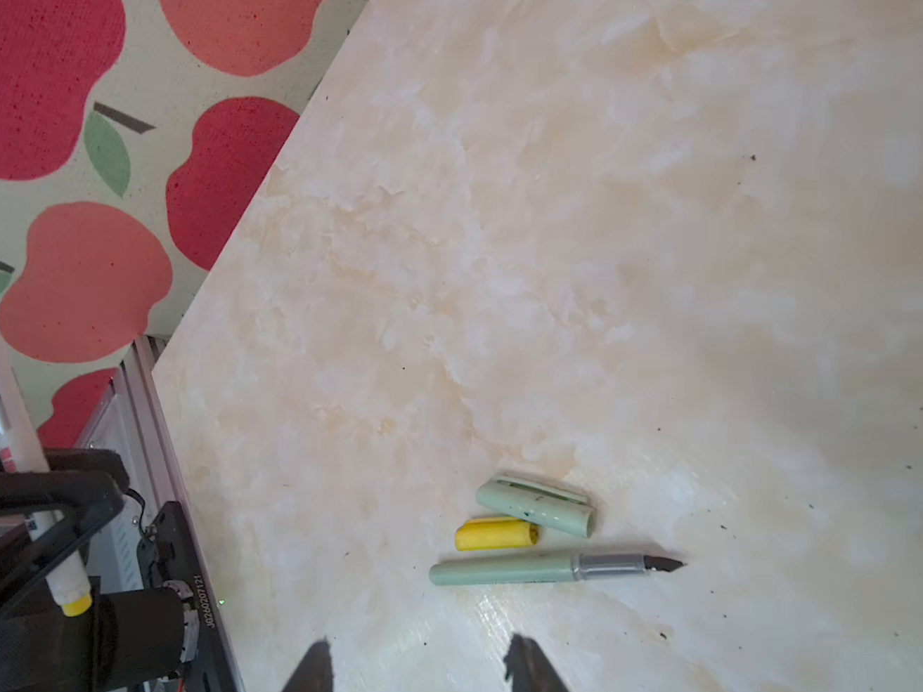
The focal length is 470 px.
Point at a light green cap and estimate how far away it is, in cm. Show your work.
Position in the image: (555, 508)
Endpoints: (482, 485), (593, 519)
Span in pixels = √((593 - 482)² + (519 - 485)²) = 116 px
Actual span ≈ 5.5 cm
Depth = focal length × actual span / span in pixels = 470 × 5.5 / 116 = 22.3 cm
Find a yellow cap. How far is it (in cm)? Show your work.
Position in the image: (485, 534)
Endpoints: (455, 535), (537, 530)
Span in pixels = √((537 - 455)² + (535 - 530)²) = 82 px
Actual span ≈ 4.2 cm
Depth = focal length × actual span / span in pixels = 470 × 4.2 / 82 = 24.1 cm
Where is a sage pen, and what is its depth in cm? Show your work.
Position in the image: (564, 566)
Endpoints: (429, 570), (684, 563)
Span in pixels = √((684 - 429)² + (570 - 563)²) = 255 px
Actual span ≈ 12.1 cm
Depth = focal length × actual span / span in pixels = 470 × 12.1 / 255 = 22.3 cm
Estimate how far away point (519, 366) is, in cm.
25.4
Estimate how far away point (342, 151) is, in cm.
37.8
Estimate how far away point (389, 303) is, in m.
0.32
